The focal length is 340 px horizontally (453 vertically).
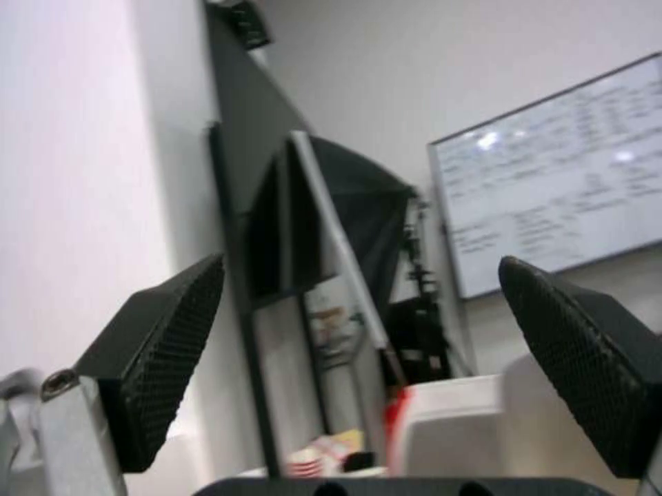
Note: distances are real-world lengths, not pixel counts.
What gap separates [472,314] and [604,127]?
4.134ft

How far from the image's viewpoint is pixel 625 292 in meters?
2.310

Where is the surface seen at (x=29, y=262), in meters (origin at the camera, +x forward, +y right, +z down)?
(0.902, -0.825, 0.028)

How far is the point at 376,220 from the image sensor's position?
1312mm

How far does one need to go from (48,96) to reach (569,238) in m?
2.702

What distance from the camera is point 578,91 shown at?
2.189m

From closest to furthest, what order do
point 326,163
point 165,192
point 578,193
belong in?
point 165,192 → point 326,163 → point 578,193

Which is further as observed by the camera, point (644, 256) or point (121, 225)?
point (644, 256)

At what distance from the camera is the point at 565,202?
2212mm

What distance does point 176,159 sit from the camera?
2.940 feet

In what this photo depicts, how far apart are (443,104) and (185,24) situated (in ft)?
6.538

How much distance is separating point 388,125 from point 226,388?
6.944 ft

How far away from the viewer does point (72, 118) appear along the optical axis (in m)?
0.861

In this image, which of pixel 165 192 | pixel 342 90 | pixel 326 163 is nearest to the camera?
pixel 165 192

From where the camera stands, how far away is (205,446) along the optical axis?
2.689 feet

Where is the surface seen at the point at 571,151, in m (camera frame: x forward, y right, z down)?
(2.199, 1.583, -0.484)

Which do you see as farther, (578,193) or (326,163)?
(578,193)

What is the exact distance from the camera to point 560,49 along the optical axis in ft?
7.580

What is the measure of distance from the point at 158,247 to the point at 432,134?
2.187m

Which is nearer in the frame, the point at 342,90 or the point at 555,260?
the point at 555,260

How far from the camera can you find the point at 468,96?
247.1 centimetres

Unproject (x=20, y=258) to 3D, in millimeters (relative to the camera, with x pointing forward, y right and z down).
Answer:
(907, -856, 20)

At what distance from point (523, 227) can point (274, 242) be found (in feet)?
6.331
